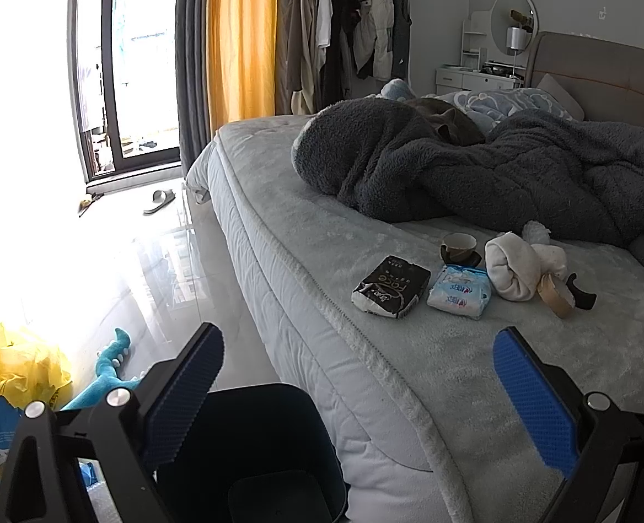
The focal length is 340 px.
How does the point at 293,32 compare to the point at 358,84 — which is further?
the point at 358,84

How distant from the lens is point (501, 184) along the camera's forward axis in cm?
46.5

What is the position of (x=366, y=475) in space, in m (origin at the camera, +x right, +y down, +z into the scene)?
(0.035, 0.196, 0.262)

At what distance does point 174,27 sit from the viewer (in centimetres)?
141.9

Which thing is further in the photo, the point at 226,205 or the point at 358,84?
the point at 358,84

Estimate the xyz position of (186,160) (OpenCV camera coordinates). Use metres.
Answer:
(-0.822, -0.583, 1.855)

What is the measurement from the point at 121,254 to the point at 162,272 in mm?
290

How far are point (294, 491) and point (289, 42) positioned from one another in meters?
1.934

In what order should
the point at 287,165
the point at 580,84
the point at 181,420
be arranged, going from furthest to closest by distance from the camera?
the point at 580,84, the point at 287,165, the point at 181,420

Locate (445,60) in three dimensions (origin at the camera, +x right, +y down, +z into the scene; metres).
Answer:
(0.976, -1.618, 2.262)

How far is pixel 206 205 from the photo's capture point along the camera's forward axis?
164.2 centimetres

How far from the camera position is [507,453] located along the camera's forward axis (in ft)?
0.618

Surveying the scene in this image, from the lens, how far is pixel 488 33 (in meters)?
1.979

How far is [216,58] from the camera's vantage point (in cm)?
161.8

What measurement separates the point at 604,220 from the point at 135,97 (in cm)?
247.6

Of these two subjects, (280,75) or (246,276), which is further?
(280,75)

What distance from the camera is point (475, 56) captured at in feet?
7.044

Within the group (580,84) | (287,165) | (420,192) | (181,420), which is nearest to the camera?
(181,420)

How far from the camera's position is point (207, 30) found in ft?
4.870

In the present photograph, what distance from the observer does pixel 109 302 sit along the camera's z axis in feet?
3.339

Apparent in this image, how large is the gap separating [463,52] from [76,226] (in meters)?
3.035

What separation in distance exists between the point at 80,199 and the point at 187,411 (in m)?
2.254

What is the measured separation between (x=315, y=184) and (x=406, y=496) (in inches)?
19.02
